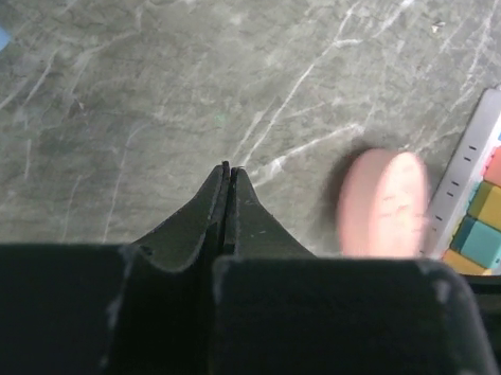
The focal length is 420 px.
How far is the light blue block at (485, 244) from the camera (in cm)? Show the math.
Real size ≈ 3.9 cm
Edge pixels: (477, 262), (493, 229)
Size in the image = √((493 − 477)² + (262 − 229)²) = 37 px
Distance from the camera = focal length × real size / size in the image = 420 × 3.9 / 37 = 44.3 cm
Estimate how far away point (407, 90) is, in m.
0.357
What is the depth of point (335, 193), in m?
0.348
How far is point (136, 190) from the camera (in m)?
0.234
